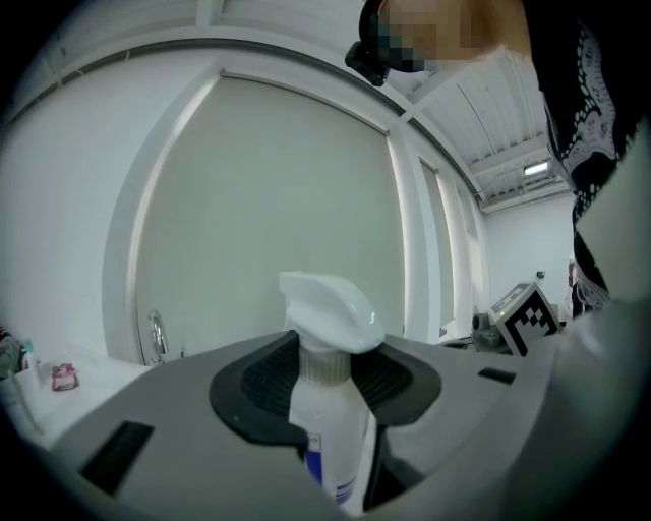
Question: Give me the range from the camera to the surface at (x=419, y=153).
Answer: It's roughly 147.4 centimetres from the lens.

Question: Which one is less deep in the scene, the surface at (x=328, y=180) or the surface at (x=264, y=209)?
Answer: Going with the surface at (x=264, y=209).

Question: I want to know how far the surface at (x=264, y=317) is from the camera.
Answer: 62.4 centimetres.

